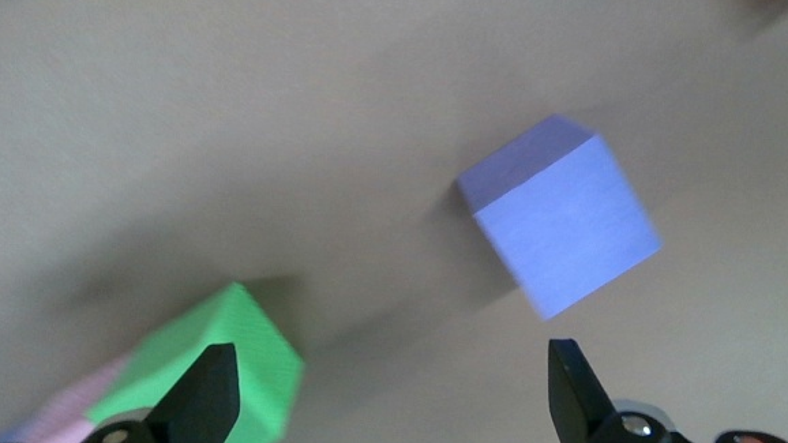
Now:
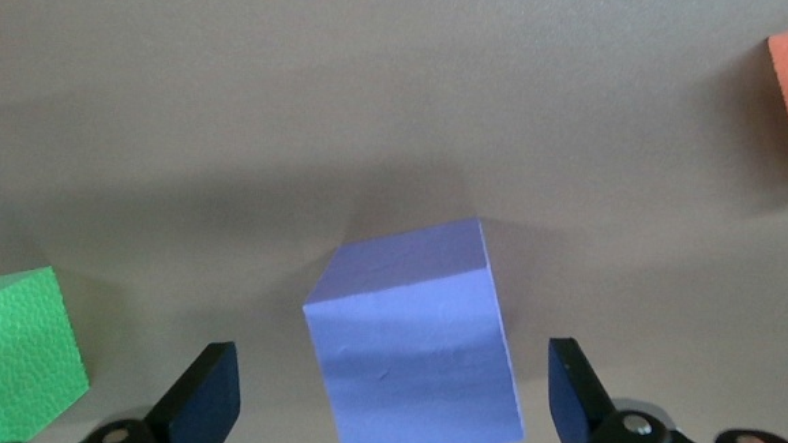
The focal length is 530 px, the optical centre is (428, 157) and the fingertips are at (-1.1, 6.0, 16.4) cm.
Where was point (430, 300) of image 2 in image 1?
[563, 174]
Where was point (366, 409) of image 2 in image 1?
[544, 270]
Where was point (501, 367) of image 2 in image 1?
[629, 204]
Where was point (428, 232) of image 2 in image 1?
[527, 136]
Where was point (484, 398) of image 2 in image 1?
[624, 231]
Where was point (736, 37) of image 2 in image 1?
out of view
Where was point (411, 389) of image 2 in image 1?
[571, 243]
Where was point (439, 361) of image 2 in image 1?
[585, 216]
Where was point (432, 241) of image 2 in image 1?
[536, 139]
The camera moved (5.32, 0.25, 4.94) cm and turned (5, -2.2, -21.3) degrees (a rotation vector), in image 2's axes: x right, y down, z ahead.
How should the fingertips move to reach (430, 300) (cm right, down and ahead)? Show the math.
Same point in image 1: (563, 174)
Lens distortion: small
With the camera's turn undone = (563, 174) rotated by (-5, 2.2, 21.3) degrees = (562, 273)
Shift in x = 562 - 430 = 132 px
Pixels from centre = 562 - 428 = 134 px
Depth = (focal length × move right - pixels from centre × move ahead) / shift = (530 × 5.32 - 134 × 4.94) / 132 = (2819.6 - 661.96) / 132 = 2157.64 / 132 = 16.3 cm
Right of the camera = (x - centre x) × depth / focal length = (430 - 428) × 16.3 / 530 = 0.1 cm
Down from the camera = (y - centre y) × depth / focal length = (300 - 157) × 16.3 / 530 = 4.4 cm
From the fingertips = (right, down, depth) - fingertips = (0.1, 4.4, 16.3) - (-1.1, 6.0, 16.4) = (1.2, -1.6, -0.1) cm
Between the fingers? maybe
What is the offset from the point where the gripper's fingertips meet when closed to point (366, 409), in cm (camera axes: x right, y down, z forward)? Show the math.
Same point in image 1: (544, 270)
Lens distortion: small
With the camera's turn undone = (544, 270) rotated by (-5, 2.2, 21.3) degrees = (509, 359)
Shift in x = 509 - 366 = 143 px
Pixels from centre = 509 - 428 = 81 px
Depth = (focal length × move right - pixels from centre × move ahead) / shift = (530 × 5.32 - 81 × 4.94) / 143 = (2819.6 - 400.14) / 143 = 2419.46 / 143 = 16.9 cm
Right of the camera = (x - centre x) × depth / focal length = (366 - 428) × 16.9 / 530 = -2.0 cm
Down from the camera = (y - centre y) × depth / focal length = (409 - 157) × 16.9 / 530 = 8.0 cm
From the fingertips = (right, down, depth) - fingertips = (-2.0, 8.0, 16.9) - (-1.1, 6.0, 16.4) = (-0.9, 2.0, 0.5) cm
Between the fingers? no
